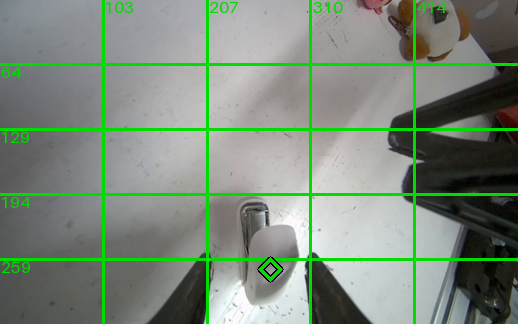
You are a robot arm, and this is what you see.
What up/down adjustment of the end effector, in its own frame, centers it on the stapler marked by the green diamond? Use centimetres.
down 0.6 cm
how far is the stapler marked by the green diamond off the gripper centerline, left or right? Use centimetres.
right 0.8 cm
